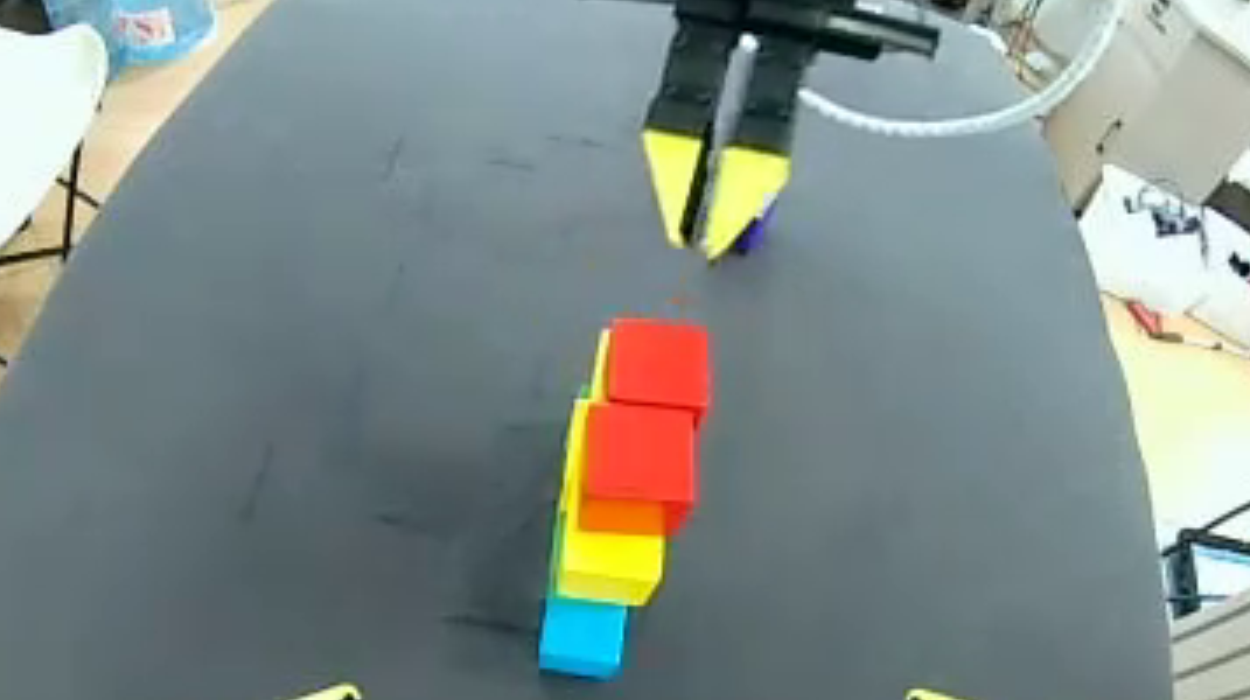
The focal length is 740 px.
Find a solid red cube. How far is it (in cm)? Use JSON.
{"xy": [660, 362], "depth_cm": 23.0}
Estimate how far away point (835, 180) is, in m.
0.469
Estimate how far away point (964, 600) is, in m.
0.334
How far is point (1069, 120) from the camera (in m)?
1.789
